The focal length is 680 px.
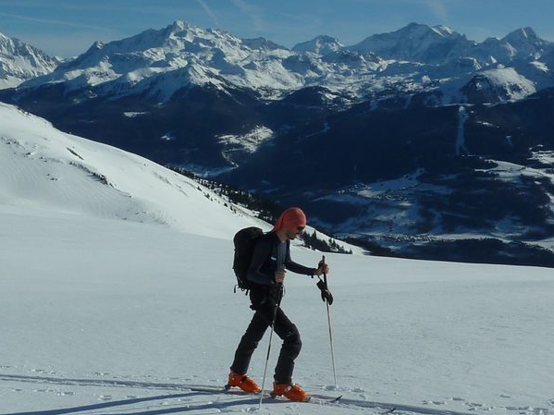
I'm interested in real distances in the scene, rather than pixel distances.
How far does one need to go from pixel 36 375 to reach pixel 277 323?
4.00 m

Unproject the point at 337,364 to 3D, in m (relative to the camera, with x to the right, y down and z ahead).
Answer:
(1.04, 2.75, 11.98)

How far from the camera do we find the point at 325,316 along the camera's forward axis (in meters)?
17.1

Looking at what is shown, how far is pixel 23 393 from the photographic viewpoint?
30.5 feet

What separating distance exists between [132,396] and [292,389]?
2.29 metres

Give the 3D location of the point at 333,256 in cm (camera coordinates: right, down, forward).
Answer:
(372, 329, 4579)

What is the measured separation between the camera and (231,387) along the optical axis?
10.2 metres

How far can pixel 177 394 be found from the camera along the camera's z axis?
9718 mm

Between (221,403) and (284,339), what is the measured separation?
1.34 m

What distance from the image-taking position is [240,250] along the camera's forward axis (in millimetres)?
9691

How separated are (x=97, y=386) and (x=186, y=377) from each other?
1536 mm

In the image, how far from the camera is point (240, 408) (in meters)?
9.06

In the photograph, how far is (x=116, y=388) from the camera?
9893mm

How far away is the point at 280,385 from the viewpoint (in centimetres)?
971

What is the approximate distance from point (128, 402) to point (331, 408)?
2780 millimetres

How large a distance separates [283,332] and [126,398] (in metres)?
2.44

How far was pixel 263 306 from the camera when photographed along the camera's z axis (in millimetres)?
9797

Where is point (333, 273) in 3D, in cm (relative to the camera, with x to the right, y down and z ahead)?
(258, 305, 3171)
